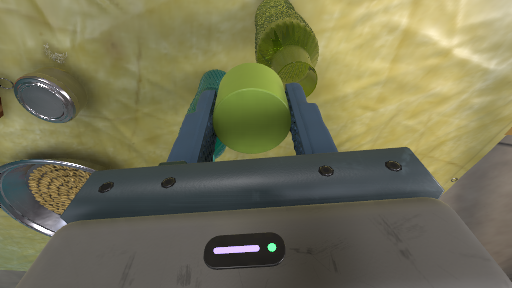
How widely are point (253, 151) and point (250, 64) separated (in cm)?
5.6

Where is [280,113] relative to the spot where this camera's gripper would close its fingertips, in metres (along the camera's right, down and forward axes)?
(0.017, 0.014, -0.030)

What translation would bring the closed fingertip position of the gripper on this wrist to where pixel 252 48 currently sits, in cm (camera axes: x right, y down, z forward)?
(-0.4, -15.9, 29.4)

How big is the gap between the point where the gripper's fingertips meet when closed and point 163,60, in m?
0.39

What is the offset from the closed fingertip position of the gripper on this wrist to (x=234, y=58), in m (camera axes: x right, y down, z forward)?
(-0.041, -0.143, 0.307)

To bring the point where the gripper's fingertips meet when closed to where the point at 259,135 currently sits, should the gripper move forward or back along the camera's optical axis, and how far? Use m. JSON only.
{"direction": "back", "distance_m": 0.020}

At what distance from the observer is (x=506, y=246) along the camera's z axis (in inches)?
39.49

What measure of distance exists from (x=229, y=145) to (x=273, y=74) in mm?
54

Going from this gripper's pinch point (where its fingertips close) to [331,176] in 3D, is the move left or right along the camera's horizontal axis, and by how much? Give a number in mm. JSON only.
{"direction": "right", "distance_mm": 26}

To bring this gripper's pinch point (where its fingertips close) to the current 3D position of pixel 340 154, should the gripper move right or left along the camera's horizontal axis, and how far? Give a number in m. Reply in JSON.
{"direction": "right", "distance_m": 0.031}

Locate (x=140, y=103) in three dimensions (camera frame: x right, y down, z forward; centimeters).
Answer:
(-26.7, -9.4, 53.0)

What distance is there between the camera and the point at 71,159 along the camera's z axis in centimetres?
63.2

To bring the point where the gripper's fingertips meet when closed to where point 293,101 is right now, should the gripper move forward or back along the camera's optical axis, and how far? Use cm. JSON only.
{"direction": "back", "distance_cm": 2.7}

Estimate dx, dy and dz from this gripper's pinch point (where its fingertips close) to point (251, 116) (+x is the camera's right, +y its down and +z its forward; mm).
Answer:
(0, 15, -29)

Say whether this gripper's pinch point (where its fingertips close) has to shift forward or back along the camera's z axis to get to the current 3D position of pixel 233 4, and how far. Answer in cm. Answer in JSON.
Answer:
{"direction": "forward", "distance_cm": 24.4}

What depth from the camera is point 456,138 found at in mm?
608

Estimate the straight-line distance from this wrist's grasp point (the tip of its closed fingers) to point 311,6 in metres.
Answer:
0.34

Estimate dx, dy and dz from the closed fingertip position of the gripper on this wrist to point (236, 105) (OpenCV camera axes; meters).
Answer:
(-0.008, 0.010, -0.034)

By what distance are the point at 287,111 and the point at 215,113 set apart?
1.61 inches

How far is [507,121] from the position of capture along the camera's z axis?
0.57m
